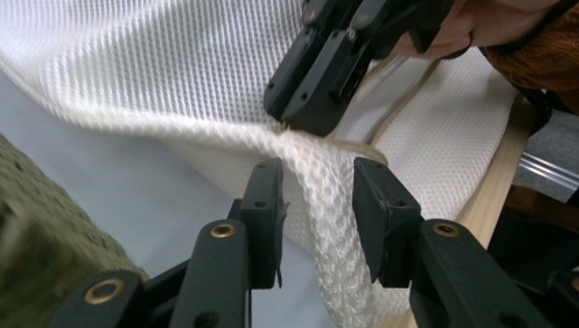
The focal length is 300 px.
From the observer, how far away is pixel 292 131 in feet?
0.360

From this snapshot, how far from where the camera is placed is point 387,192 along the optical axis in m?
0.080

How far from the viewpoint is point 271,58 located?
203mm

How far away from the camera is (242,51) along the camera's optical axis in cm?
19.9

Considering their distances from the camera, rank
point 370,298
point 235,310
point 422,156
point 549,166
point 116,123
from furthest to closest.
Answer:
1. point 549,166
2. point 422,156
3. point 116,123
4. point 370,298
5. point 235,310

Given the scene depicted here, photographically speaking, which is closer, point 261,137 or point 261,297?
point 261,137

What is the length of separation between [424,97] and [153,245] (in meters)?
0.240

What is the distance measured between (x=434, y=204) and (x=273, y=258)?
15.5 cm

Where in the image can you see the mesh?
(321, 190)

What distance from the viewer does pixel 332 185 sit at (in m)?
0.093

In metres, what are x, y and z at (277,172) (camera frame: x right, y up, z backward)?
(-0.004, -0.003, -0.092)

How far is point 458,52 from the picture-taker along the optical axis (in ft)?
0.606

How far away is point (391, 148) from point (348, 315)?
5.95 inches

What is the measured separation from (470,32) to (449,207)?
0.351 feet

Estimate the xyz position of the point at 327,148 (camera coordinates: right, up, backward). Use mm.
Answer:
(14, 6, -112)

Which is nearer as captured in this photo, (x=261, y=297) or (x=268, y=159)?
(x=268, y=159)

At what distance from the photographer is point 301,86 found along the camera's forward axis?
0.382ft

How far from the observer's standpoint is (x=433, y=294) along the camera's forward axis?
0.222 ft
